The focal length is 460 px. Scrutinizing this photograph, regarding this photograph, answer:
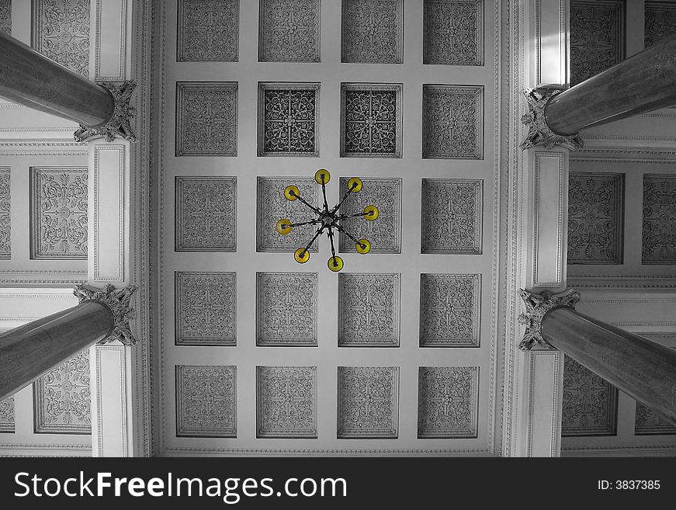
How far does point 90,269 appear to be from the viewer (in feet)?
21.3

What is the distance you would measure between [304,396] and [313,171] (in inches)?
144

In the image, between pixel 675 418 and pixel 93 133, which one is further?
pixel 93 133

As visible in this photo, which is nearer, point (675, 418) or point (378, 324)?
point (675, 418)

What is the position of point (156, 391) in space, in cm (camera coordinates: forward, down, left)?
(737, 218, 290)

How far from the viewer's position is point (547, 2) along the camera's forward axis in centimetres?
625

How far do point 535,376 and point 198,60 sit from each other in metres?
6.94

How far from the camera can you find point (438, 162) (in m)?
7.11

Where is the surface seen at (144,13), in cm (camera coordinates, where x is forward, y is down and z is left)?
(666, -349, 280)

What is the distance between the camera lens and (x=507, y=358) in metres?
7.08

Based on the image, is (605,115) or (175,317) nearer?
(605,115)

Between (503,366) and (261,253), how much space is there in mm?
4227

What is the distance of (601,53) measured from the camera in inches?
278

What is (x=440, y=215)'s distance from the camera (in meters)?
7.29

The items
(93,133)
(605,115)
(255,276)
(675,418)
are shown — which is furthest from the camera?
(255,276)

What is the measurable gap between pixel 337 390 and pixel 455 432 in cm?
210

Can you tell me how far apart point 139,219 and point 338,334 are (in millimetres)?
3497

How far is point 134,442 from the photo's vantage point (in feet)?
22.7

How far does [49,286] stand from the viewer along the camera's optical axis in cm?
722

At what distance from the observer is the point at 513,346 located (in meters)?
6.98

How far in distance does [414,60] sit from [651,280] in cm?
518

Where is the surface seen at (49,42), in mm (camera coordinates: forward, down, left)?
(6953, -3211, 4359)

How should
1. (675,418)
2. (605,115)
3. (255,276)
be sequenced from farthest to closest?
1. (255,276)
2. (605,115)
3. (675,418)
